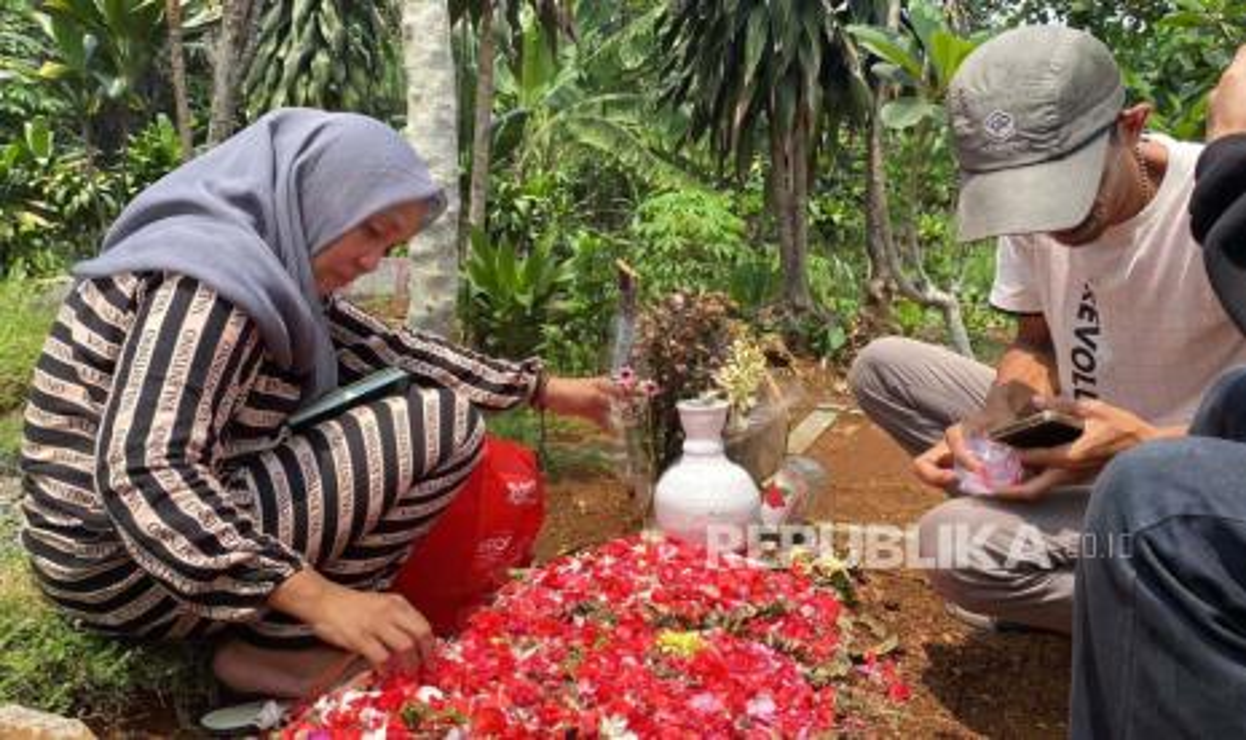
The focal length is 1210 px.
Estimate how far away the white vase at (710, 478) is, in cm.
296.1
